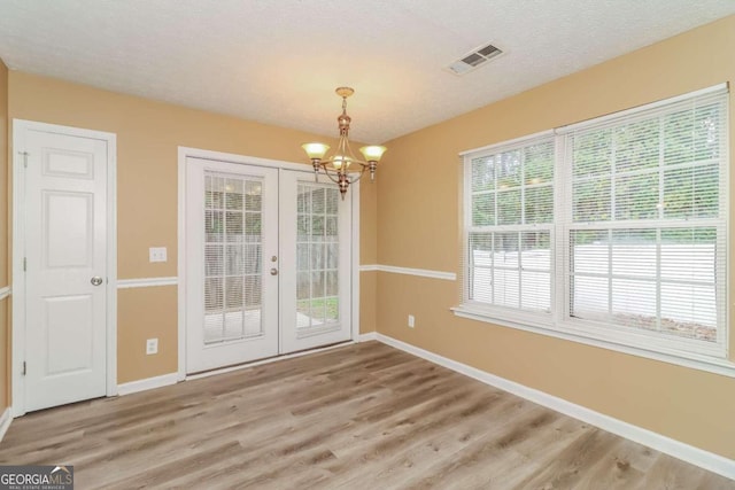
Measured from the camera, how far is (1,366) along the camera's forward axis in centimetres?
241

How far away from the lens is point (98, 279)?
2.89 metres

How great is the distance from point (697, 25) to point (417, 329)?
3.30 metres

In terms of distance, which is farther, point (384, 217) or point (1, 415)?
point (384, 217)

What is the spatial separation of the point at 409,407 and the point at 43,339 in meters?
2.90

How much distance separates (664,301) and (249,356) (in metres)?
3.58

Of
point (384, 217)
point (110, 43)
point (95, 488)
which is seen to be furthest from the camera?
point (384, 217)

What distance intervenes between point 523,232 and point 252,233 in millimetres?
2653

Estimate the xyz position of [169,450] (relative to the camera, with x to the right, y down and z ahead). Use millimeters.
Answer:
(-1251, 1298, 2197)

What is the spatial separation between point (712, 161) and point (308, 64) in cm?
262

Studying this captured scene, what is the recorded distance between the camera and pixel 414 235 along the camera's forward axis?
4066 millimetres

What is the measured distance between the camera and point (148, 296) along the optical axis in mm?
3113

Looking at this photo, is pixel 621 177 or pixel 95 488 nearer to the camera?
pixel 95 488

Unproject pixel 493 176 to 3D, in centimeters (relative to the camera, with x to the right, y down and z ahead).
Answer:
(118, -65, 326)

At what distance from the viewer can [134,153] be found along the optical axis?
303cm

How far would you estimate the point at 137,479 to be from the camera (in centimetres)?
193

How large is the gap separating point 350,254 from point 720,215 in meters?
3.31

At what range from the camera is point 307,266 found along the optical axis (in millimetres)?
4090

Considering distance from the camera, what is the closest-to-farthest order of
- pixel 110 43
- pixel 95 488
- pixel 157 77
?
pixel 95 488, pixel 110 43, pixel 157 77

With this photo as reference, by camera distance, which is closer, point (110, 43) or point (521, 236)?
point (110, 43)

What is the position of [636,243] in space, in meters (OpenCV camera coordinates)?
(1.83, -0.01, 2.37)

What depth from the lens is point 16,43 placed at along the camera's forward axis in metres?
2.22

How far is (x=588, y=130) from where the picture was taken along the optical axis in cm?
259
